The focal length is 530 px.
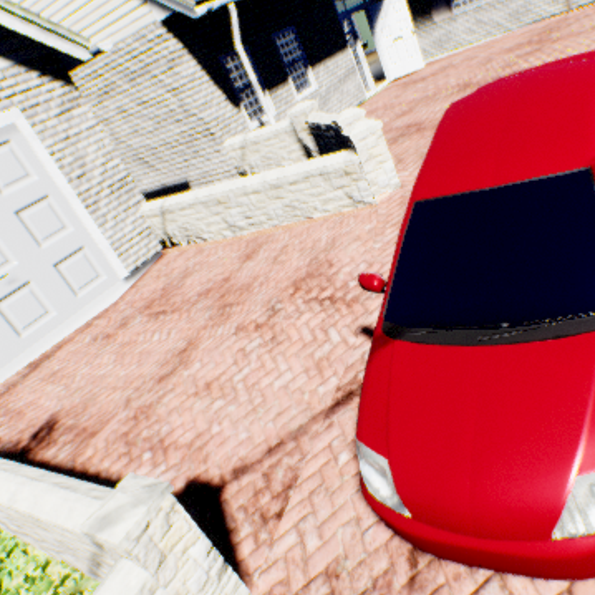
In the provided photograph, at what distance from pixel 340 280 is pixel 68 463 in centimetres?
361

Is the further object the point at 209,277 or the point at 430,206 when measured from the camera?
the point at 209,277

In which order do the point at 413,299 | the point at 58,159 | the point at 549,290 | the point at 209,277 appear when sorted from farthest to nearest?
the point at 58,159, the point at 209,277, the point at 413,299, the point at 549,290

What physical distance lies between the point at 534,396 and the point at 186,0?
948 cm

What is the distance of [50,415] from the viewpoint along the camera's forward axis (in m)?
7.21

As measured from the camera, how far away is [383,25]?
16.3 meters

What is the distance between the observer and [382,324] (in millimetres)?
3812

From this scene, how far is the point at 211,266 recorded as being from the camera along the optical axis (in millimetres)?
8669

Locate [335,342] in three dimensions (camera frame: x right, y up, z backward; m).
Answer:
(0.43, -0.47, -5.57)

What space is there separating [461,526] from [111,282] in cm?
799

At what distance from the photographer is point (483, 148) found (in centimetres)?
383

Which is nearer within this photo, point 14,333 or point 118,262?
point 14,333

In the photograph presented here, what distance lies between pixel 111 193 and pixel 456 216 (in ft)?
24.3

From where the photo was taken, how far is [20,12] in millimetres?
8040

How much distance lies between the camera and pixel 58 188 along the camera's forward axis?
8.97m

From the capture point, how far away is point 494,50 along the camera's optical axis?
14.3 meters

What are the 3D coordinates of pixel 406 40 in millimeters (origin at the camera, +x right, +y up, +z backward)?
(3466, 7971, -16357)

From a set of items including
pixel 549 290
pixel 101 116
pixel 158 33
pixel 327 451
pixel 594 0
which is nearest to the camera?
pixel 549 290

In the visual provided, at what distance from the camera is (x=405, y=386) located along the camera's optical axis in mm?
3352

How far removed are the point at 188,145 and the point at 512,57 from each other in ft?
25.4

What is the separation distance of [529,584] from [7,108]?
9.02 meters

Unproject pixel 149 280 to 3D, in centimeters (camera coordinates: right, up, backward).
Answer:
(-251, 28, -956)

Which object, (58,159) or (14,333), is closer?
(14,333)
